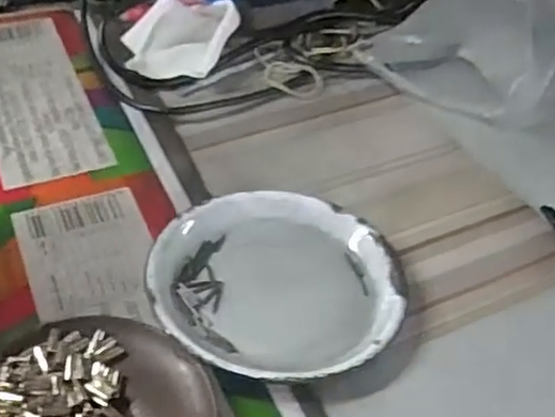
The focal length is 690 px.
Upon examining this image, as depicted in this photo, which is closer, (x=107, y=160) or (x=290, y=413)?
(x=290, y=413)

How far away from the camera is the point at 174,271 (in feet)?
1.218

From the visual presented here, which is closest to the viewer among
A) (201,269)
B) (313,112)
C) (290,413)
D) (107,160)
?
(290,413)

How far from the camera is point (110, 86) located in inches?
20.20

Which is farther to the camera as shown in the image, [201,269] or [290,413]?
[201,269]

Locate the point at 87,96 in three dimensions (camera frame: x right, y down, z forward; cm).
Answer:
(-13.7, -8.0, 50.1)

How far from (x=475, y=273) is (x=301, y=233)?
10.2 centimetres

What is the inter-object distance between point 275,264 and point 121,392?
117mm

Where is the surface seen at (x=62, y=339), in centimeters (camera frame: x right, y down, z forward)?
(-10.2, 6.2, 32.1)

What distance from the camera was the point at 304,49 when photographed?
569mm

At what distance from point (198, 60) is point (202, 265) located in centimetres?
20.4

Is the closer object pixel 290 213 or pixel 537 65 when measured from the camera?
pixel 290 213

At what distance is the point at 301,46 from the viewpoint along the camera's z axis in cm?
57.0

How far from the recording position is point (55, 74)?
51.9cm

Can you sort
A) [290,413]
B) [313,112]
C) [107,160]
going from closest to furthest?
[290,413]
[107,160]
[313,112]

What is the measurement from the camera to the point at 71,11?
586 millimetres

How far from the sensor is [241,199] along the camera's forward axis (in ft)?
1.356

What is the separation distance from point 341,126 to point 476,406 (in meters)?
0.234

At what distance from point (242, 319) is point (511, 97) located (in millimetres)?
280

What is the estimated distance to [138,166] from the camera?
0.447 meters

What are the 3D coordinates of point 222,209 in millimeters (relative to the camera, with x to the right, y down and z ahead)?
(-32, 1, 405)

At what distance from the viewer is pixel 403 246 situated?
0.404m

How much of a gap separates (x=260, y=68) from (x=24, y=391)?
1.064ft
